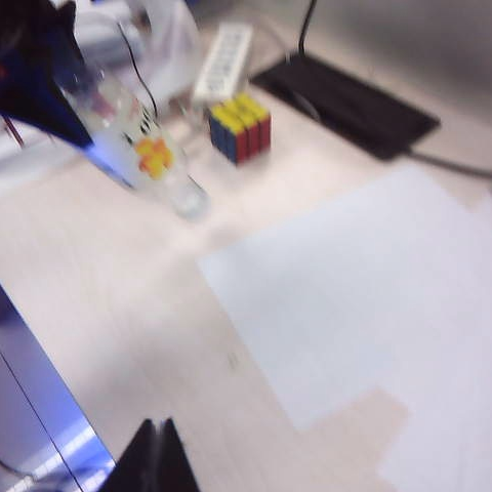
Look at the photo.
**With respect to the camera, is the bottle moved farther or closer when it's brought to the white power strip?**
farther

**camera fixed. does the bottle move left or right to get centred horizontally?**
right

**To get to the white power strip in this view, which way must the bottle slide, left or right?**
right

